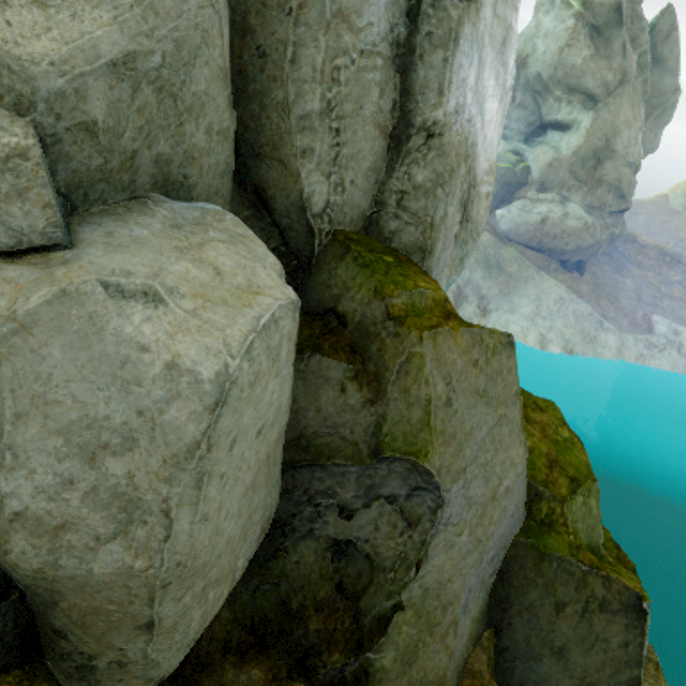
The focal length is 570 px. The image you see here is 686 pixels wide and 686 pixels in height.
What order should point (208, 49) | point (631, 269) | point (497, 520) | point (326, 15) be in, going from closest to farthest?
point (208, 49)
point (326, 15)
point (497, 520)
point (631, 269)

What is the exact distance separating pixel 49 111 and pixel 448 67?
23.8 ft

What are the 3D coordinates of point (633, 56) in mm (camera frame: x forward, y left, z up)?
(48363, -27095, 26793)

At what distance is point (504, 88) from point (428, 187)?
4.22 m

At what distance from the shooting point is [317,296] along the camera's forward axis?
34.9 feet

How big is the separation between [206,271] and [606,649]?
1172 cm

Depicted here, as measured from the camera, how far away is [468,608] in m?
11.5

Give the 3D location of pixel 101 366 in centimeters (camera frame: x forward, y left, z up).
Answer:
(590, 227, -19)

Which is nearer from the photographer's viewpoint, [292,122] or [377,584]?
[292,122]

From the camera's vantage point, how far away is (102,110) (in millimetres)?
6689

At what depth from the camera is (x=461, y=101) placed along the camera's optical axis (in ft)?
37.4

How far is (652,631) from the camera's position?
35.9 meters

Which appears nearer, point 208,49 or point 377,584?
point 208,49

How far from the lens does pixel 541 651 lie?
12.3m

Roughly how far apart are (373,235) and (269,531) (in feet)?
19.4

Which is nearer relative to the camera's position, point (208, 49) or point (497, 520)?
point (208, 49)

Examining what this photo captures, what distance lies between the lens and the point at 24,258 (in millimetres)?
6148

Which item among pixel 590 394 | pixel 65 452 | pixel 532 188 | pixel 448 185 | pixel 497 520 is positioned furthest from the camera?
pixel 532 188

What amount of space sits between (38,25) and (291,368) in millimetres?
4801

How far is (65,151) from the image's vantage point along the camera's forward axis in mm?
6563

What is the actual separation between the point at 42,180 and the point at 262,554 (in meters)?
6.95

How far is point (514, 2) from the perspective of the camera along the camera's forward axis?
12.8 meters

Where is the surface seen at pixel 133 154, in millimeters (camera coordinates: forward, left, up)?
(7338, 2557, 2366)
